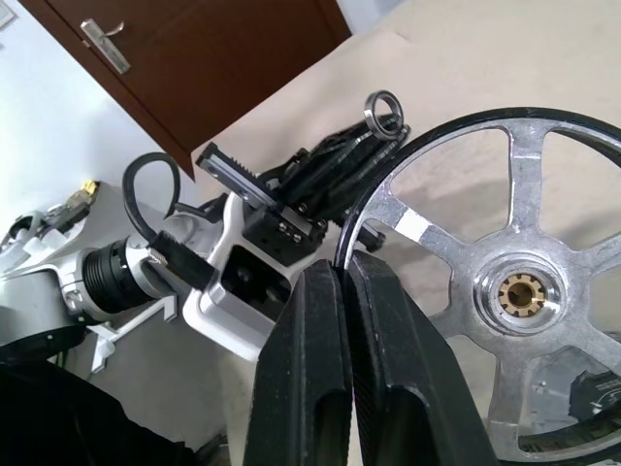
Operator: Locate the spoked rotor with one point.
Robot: [514, 292]
